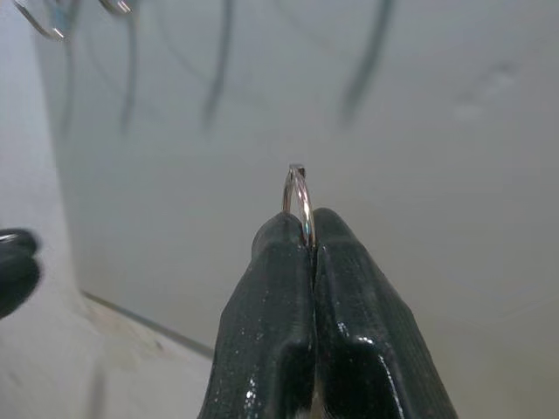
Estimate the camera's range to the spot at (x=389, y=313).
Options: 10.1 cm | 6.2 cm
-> 6.2 cm
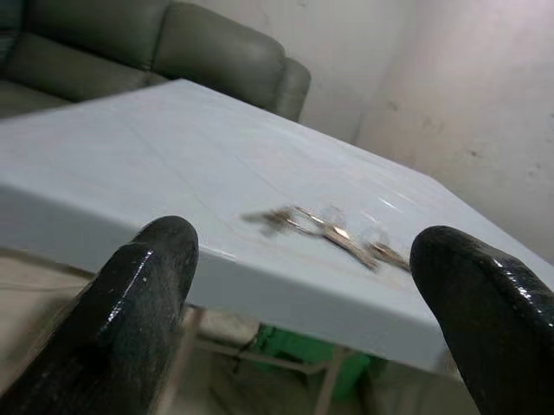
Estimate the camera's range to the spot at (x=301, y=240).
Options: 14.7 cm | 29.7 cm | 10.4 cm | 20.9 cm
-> 29.7 cm
